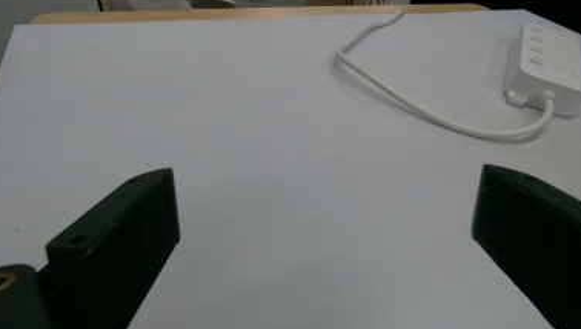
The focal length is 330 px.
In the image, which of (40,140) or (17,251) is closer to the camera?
(17,251)

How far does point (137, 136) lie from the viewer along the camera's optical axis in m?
0.248

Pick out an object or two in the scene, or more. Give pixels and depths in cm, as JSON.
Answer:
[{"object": "strip", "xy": [544, 68], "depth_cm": 34.5}]

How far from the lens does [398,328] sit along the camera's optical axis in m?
0.166

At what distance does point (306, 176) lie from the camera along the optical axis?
237 mm

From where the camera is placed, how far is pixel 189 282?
0.173 metres

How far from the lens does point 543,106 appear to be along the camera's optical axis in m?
0.336

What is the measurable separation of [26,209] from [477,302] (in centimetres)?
26.1

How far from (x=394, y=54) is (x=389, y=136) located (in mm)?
164

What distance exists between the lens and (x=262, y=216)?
0.209 m

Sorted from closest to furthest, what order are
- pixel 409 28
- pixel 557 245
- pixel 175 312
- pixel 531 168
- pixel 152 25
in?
pixel 557 245 < pixel 175 312 < pixel 531 168 < pixel 152 25 < pixel 409 28

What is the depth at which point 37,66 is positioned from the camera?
11.70 inches

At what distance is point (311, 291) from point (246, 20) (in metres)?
0.358

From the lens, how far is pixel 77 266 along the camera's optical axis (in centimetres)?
5.7

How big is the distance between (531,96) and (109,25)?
461 mm

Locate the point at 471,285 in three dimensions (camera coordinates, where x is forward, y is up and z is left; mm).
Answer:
(188, -68, -102)

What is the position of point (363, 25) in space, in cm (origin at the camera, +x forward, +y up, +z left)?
(45.0, 18.9, -9.9)

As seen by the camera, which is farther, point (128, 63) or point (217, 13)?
point (217, 13)
